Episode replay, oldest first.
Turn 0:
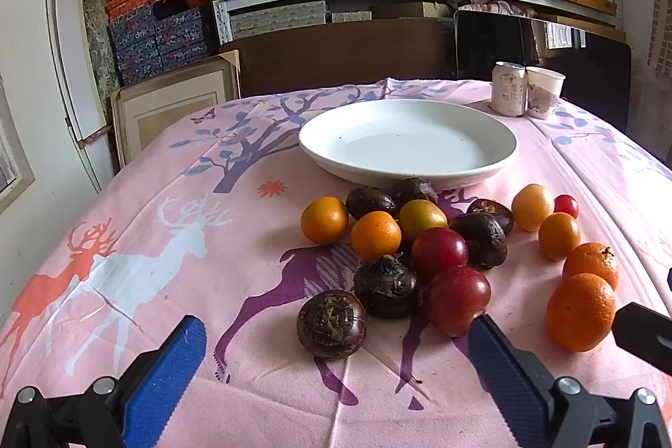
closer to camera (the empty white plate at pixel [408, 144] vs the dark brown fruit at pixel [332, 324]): The dark brown fruit
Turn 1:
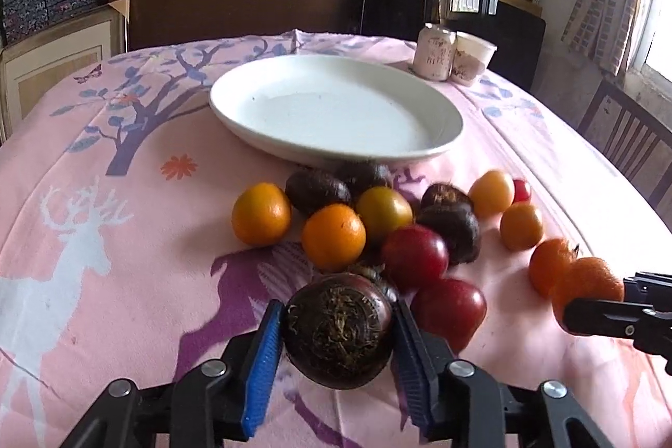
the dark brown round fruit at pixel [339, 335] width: 37 millimetres
